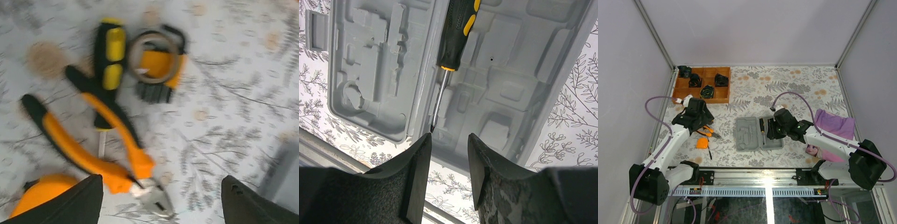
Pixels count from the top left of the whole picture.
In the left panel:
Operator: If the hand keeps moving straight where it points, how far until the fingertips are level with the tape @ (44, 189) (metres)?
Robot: approximately 0.031 metres
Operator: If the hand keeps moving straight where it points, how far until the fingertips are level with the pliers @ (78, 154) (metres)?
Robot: approximately 0.047 metres
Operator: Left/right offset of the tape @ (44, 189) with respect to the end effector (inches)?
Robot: left 3.6 inches
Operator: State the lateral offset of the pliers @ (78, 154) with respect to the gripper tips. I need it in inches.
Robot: left 2.5 inches
